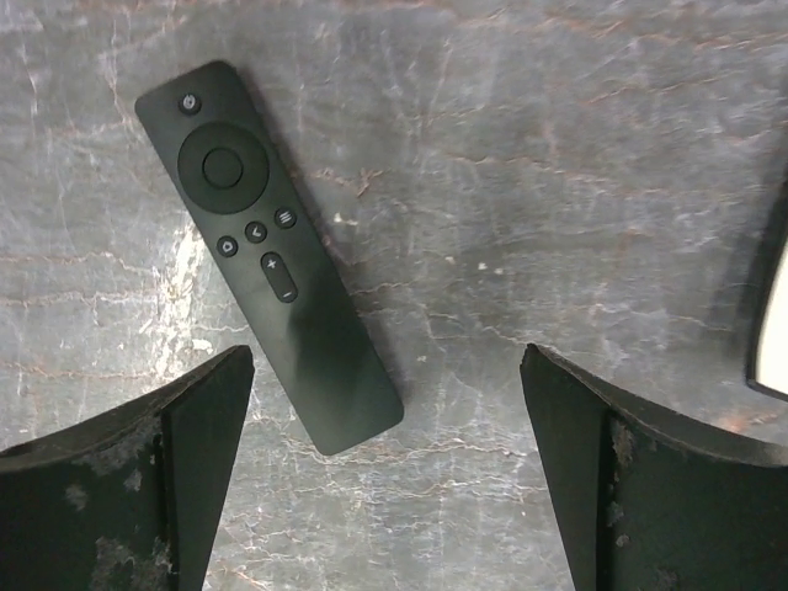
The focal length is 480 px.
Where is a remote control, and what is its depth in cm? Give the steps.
Pixel: (203, 126)
Edges: (179, 78), (366, 439)
Size in the image = √((366 - 179)² + (439 - 78)²) = 407 px
Physical size ≈ 14.9 cm
Depth = focal length × physical size / size in the image = 480 × 14.9 / 407 = 17.6 cm
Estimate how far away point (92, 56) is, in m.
0.174
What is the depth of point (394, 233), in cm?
19.1
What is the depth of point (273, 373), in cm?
19.7
